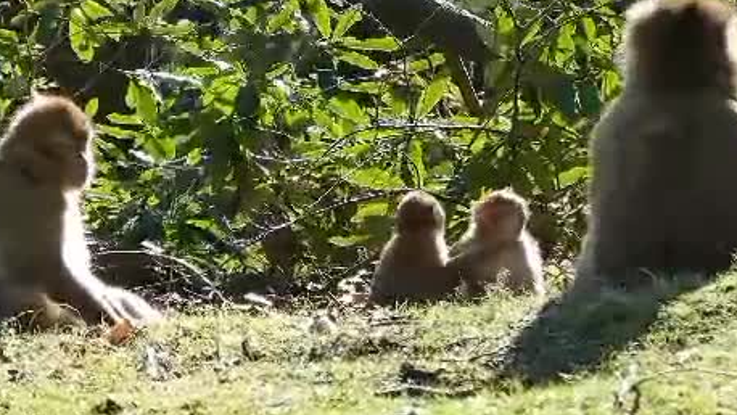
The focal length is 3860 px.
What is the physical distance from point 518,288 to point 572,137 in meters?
4.11

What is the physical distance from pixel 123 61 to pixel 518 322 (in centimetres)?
1389

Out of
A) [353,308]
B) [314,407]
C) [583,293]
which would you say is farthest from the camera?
[353,308]

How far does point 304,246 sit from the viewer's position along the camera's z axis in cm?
2525

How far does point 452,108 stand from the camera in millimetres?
26917

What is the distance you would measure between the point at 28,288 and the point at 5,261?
0.73ft

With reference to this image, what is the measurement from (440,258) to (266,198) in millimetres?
4360

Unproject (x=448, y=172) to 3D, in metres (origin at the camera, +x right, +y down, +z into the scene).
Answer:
(0.51, -0.22, 24.61)

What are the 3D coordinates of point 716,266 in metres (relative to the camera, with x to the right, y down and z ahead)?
(1.46, 0.25, 16.15)

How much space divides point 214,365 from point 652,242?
7.80ft

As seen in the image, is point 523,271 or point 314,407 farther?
point 523,271

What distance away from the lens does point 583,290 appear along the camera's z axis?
15816 millimetres

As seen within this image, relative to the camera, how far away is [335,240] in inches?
949

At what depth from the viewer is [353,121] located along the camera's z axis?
2441 centimetres

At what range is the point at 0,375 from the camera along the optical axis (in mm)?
14792

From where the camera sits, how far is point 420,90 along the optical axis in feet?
83.3

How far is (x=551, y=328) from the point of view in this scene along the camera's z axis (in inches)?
546

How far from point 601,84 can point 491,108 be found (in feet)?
4.43

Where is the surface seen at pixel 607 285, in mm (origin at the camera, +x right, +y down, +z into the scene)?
(988, 323, 15971)

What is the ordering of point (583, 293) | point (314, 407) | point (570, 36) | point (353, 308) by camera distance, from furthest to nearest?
point (570, 36), point (353, 308), point (583, 293), point (314, 407)

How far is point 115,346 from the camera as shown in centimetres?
1602

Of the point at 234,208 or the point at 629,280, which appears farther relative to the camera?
the point at 234,208

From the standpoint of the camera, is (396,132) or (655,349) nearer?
(655,349)
